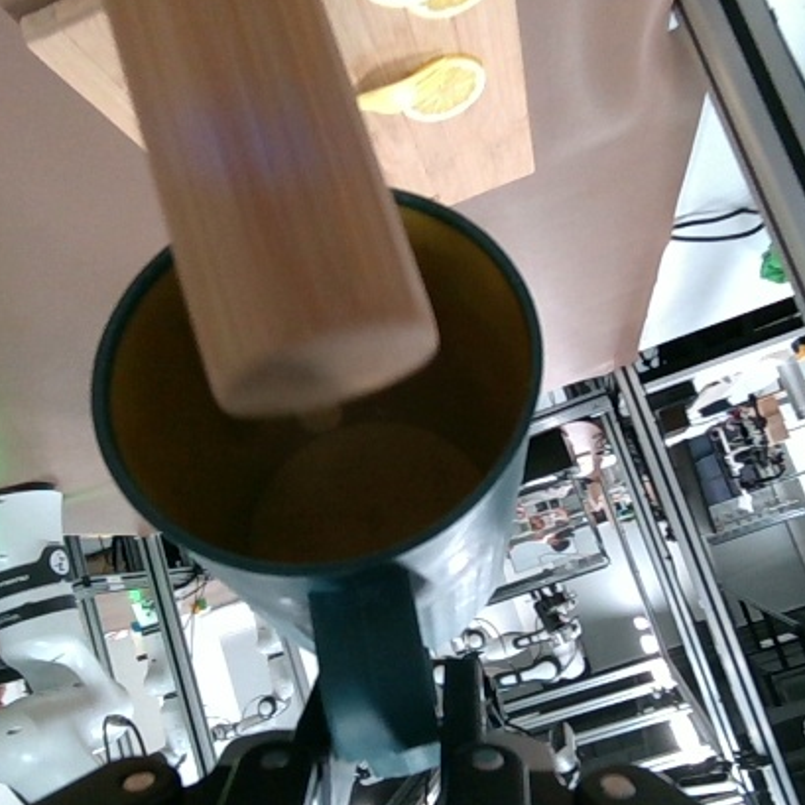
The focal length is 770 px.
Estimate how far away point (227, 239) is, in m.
0.075
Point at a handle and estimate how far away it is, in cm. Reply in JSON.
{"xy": [298, 274], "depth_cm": 7.4}
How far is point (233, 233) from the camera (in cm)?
7.5
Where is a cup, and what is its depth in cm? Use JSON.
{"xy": [355, 520], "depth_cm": 21.1}
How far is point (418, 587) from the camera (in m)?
0.136
